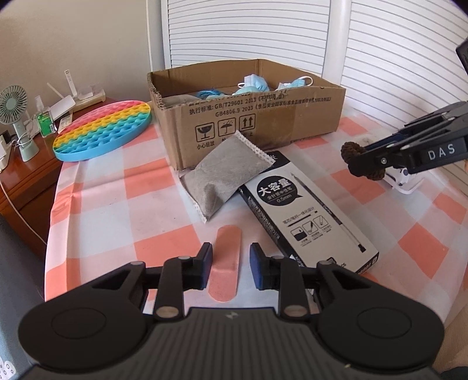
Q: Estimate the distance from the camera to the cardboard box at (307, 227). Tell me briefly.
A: Around 0.162 metres.
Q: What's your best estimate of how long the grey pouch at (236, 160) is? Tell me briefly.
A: Around 0.079 metres long.
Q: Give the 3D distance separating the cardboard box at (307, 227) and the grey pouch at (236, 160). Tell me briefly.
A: Approximately 0.086 metres.
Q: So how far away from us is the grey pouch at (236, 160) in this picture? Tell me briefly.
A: About 0.197 metres.
